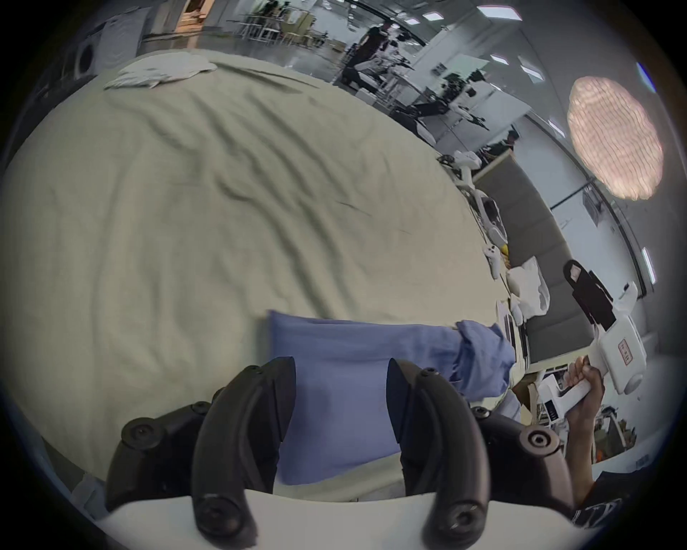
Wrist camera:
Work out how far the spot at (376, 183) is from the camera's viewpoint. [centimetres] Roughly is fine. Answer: 35 centimetres
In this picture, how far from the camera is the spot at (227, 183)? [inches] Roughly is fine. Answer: 7 inches
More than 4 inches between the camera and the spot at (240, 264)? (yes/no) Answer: yes
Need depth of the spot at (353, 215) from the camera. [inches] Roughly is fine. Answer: 11 inches
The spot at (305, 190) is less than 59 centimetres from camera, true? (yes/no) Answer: yes
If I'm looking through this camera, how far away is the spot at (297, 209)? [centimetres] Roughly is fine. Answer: 22 centimetres
